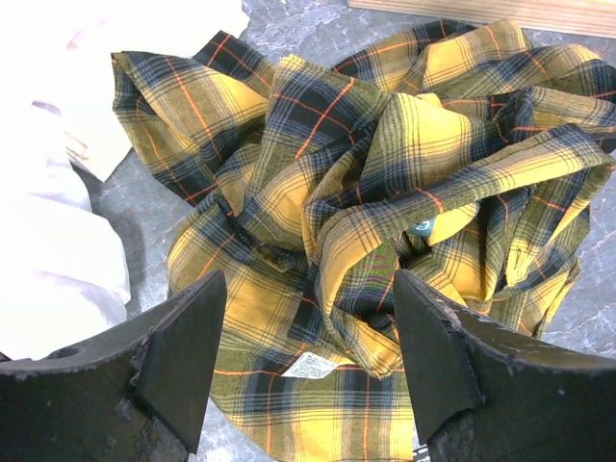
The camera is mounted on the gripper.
Where is the plaid cloth @ [467, 132] relative to the small white label in the image, left or right?
right
Which direction on screen, down or up, brings the plaid cloth @ [467, 132] to the small white label?
down
